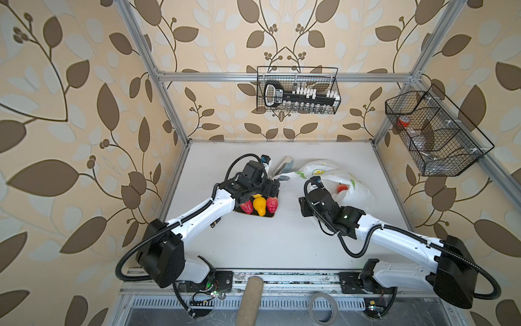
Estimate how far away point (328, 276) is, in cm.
77.1
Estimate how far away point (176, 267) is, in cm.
43.9
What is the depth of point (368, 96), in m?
1.033
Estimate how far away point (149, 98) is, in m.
0.925
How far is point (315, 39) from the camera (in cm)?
82.6
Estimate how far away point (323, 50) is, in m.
0.857
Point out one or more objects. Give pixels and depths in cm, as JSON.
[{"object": "red item in basket", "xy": [403, 121], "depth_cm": 89.4}, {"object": "black socket tool set", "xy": [307, 99], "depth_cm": 84.1}, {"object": "side wire basket", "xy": [442, 141], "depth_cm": 74.1}, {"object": "cardboard tube roll", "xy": [249, 304], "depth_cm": 67.9}, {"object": "tape roll", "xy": [334, 306], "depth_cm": 71.8}, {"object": "rear wire basket", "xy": [275, 93], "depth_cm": 85.0}]
